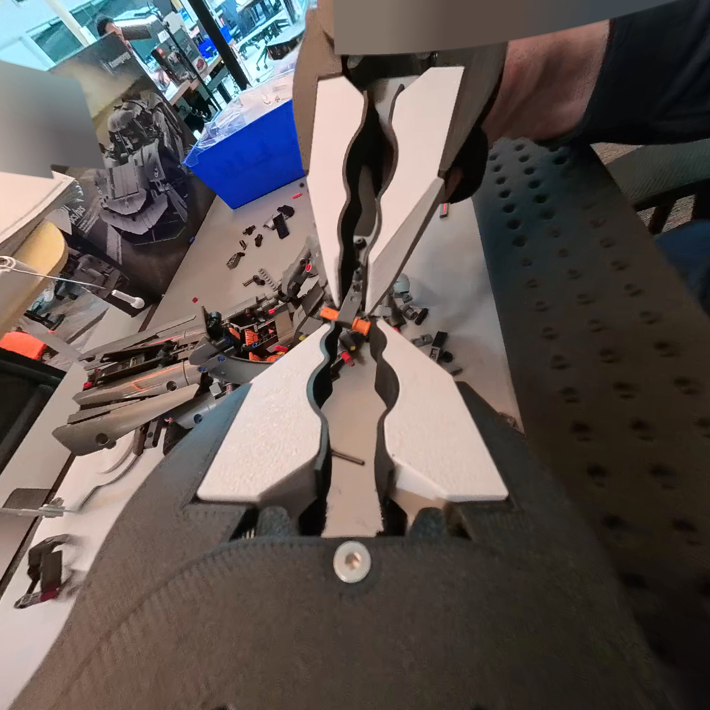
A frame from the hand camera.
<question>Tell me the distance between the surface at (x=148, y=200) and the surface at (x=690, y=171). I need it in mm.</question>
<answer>744 millimeters.</answer>
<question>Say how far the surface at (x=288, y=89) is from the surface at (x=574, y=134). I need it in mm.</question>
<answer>406 millimeters.</answer>
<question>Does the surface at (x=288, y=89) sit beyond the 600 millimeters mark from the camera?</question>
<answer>No.</answer>
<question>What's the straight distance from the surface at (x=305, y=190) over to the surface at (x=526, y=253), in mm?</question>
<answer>390 millimeters.</answer>
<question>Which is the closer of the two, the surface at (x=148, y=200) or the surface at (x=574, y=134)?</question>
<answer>The surface at (x=574, y=134).</answer>
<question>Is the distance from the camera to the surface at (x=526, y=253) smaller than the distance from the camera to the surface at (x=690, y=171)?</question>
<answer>Yes.</answer>
